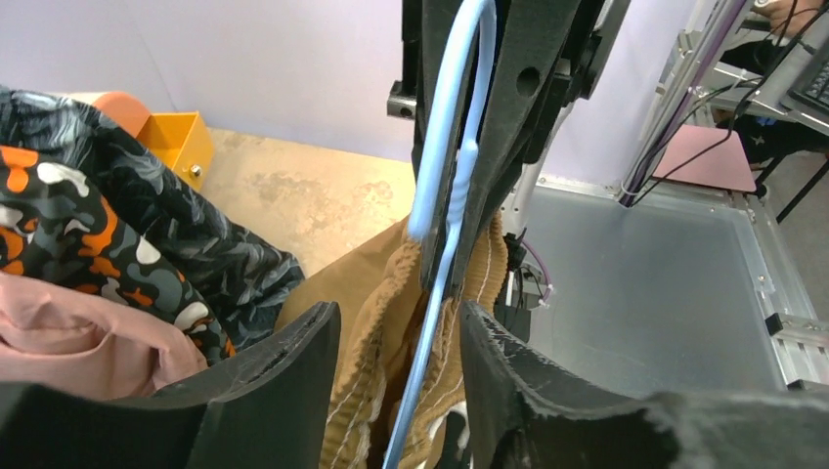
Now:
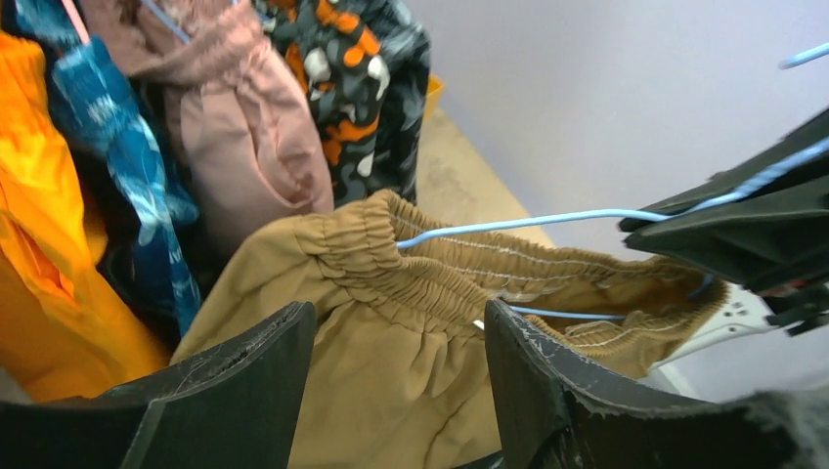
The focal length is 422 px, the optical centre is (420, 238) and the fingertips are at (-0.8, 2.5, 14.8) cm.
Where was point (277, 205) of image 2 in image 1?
[78, 362]
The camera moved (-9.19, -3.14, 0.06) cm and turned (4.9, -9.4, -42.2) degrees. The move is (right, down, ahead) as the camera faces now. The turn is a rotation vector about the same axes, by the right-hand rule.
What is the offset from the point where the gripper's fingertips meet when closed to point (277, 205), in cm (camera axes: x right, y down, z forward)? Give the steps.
Match in image 1: (78, 362)
Lens distortion: small
With the camera's turn undone = (78, 362) rotated by (-4.9, 9.4, 42.2) degrees = (168, 169)
Parallax in x = 168 - 277 = -109 px
Pixels from centre = 168 - 420 = -252 px
Depth = (focal length * move right - pixels from centre * move ahead) / parallax = (422 * (-9.19) - (-252) * 0.06) / (-109) = (-3878.18 - (-15.12)) / (-109) = -3863.06 / (-109) = 35.4 cm
Right of the camera = (x - centre x) * depth / focal length = (277 - 420) * 35.4 / 422 = -12.0 cm
Down from the camera = (y - centre y) * depth / focal length = (205 - 238) * 35.4 / 422 = -2.8 cm
From the fingertips = (right, down, depth) - fingertips = (-12.0, -2.8, 35.4) - (-0.8, 2.5, 14.8) = (-11.2, -5.3, 20.6) cm
Would the fingertips close on that exact spot? no
